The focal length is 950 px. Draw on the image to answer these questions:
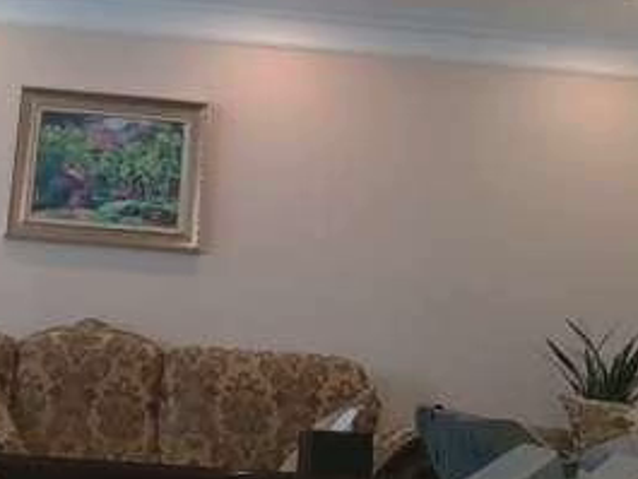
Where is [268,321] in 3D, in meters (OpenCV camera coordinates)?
(-0.202, 0.314, 3.661)

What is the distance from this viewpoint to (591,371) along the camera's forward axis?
3.676m

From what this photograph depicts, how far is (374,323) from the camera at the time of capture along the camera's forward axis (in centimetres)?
376.1

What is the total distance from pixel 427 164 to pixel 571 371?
0.970m

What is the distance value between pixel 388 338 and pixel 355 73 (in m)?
1.112

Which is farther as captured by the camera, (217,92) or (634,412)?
(217,92)

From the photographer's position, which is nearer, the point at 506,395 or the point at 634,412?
the point at 634,412

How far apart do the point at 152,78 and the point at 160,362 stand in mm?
1206

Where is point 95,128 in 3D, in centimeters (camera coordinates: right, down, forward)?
(-89.1, -44.3, 366.4)

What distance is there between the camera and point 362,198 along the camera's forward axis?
3.877 metres

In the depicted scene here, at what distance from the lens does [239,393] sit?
127.80 inches

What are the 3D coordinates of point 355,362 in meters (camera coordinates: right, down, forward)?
(0.116, 0.433, 3.427)

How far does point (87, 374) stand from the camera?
3186mm

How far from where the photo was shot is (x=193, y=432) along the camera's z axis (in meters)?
3.169

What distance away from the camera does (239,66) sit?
153.14 inches

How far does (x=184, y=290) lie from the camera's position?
3.611 metres

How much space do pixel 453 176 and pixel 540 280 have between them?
533 mm

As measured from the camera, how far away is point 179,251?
11.944 feet

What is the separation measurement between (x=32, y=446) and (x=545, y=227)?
2248mm

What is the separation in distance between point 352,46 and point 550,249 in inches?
45.38
